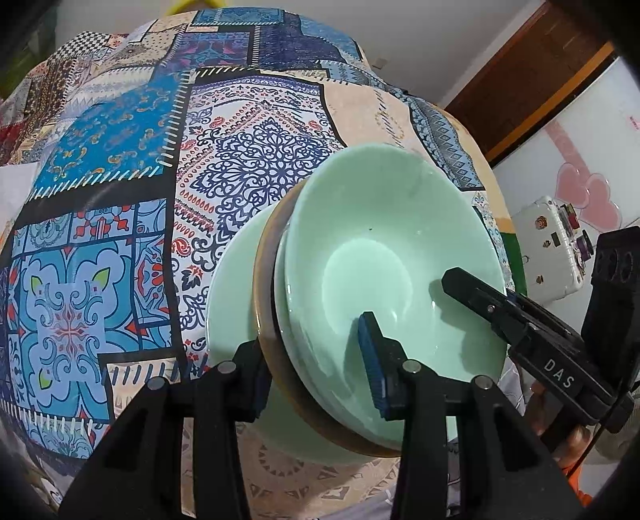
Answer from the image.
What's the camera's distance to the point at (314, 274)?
4.5 inches.
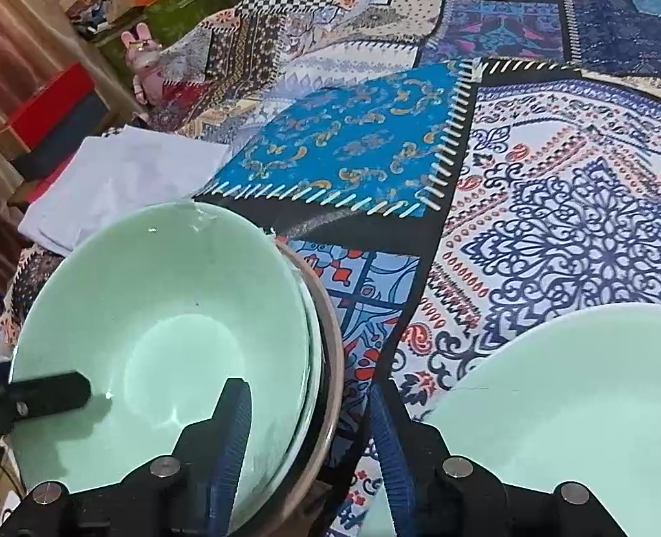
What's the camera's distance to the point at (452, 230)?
7.9 inches.
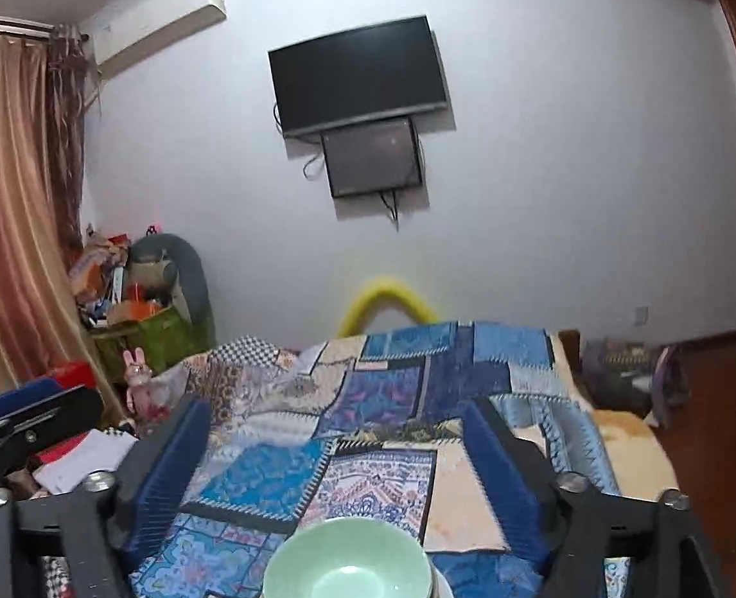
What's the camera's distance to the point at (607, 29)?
49.7 inches.
